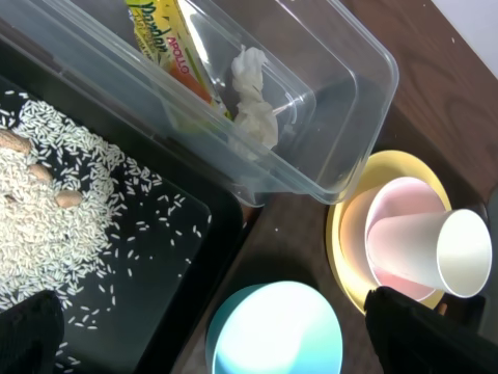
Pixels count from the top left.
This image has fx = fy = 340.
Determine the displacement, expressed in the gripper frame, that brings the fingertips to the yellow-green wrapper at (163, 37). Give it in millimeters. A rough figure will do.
Reaching the yellow-green wrapper at (163, 37) means the fingers travel 40 mm left, 61 mm up and 226 mm forward.

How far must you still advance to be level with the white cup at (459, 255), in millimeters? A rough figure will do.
Counting only the direction the gripper points, the white cup at (459, 255) is ahead of the jaw tips by 177 mm.

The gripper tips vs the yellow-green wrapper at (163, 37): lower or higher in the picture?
The gripper tips are lower in the picture.

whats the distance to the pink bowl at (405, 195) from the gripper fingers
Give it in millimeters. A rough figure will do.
The straight-line distance between the gripper tips and the pink bowl at (405, 195) is 314 mm.

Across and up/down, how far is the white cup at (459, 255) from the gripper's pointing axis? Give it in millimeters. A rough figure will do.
The sideways and vertical offset from the gripper's axis to the white cup at (459, 255) is 226 mm right and 117 mm down.

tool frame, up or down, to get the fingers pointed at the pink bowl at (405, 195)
To aim directly at the pink bowl at (405, 195), the end effector must shift, in its own frame, down.

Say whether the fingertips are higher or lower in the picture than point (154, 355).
The fingertips are higher in the picture.

